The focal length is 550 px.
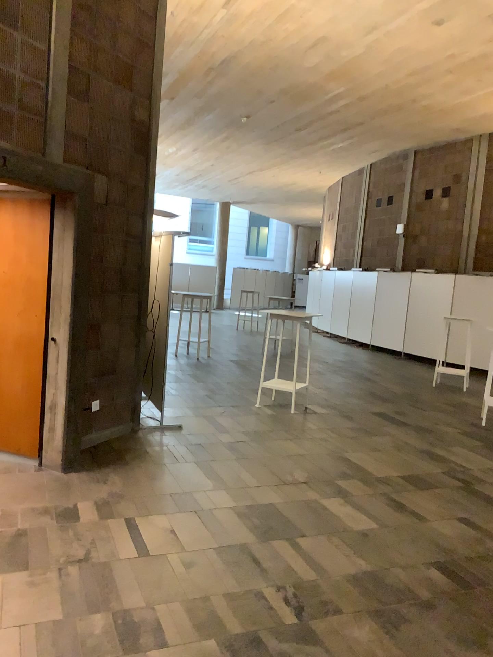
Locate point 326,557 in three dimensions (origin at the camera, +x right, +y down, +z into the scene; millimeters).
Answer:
(459, 1344, 3129)

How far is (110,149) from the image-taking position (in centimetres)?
468

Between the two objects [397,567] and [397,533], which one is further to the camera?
[397,533]

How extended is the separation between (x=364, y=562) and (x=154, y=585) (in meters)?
1.19

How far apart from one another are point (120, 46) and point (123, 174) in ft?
3.42

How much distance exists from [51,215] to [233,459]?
244 cm

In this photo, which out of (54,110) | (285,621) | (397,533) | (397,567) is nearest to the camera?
(285,621)

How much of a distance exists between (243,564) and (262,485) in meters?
1.17

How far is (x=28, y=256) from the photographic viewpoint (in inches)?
165

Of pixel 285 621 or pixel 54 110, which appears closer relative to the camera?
pixel 285 621

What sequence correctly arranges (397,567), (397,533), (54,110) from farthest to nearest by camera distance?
(54,110), (397,533), (397,567)

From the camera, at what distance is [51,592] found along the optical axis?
2.59m

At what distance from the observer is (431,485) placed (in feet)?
14.5

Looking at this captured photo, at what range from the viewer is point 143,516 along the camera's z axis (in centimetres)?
347

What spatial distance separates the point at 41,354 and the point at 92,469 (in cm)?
97

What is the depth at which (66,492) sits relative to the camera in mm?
3732

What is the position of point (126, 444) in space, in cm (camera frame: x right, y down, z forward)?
(-106, 109, 488)

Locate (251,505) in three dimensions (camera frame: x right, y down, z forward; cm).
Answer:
(4, 126, 375)

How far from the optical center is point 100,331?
4.79m

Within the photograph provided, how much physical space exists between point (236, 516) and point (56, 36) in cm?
362

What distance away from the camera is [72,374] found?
4.16 meters

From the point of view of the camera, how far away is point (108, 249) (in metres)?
4.77
